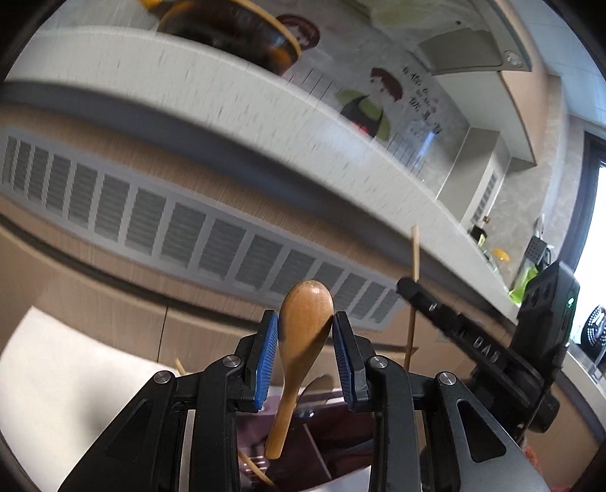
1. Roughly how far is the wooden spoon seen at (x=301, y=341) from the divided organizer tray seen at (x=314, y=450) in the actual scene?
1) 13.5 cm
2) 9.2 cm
1) 13.5 cm
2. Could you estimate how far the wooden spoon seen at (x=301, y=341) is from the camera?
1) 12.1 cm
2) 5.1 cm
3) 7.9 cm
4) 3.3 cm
1) 12.1 cm
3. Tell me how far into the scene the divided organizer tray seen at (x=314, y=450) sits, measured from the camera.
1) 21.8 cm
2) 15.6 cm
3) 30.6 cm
2) 15.6 cm
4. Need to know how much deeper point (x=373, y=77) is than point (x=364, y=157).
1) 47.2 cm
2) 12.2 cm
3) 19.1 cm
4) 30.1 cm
1) 47.2 cm
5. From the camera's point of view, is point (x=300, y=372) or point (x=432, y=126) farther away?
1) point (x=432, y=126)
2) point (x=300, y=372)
1) point (x=432, y=126)
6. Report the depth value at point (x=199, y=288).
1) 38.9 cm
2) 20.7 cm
2) 20.7 cm
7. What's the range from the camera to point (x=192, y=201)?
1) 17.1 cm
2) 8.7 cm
1) 17.1 cm
